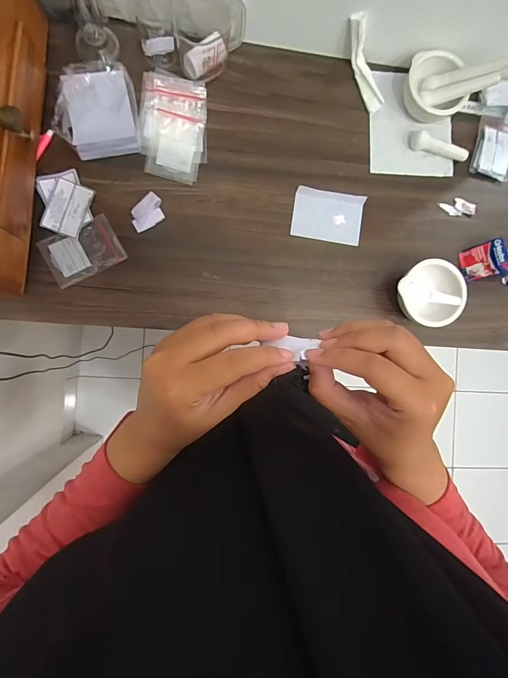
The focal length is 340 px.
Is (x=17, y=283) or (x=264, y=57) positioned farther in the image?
(x=264, y=57)

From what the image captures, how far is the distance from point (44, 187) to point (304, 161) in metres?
0.38

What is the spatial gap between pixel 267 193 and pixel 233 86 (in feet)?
0.55

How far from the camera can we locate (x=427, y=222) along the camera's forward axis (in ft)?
1.82

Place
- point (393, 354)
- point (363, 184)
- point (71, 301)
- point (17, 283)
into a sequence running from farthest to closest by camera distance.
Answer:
point (363, 184), point (71, 301), point (17, 283), point (393, 354)

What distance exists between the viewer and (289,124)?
0.53 meters

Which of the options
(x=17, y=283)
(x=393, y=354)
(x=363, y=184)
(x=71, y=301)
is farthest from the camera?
(x=363, y=184)

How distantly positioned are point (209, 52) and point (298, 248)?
28.9 centimetres

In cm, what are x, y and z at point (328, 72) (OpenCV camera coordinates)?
(11.6, -41.5, 53.2)

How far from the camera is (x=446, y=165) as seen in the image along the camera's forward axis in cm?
55.6

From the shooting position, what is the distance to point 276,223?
525 mm

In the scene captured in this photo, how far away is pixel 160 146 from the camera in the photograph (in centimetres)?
49.7

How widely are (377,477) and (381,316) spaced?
0.35m

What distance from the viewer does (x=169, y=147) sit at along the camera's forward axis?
0.50m

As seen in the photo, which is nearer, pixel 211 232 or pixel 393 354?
pixel 393 354

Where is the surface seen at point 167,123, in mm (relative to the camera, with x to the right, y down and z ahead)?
(-126, -314, 497)

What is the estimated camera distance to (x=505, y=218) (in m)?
0.58

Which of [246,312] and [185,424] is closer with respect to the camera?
[185,424]

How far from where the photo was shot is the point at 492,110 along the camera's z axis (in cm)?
56.0

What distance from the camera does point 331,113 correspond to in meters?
0.54

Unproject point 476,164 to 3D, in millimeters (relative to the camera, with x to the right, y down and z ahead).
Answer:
(364, -285, 556)
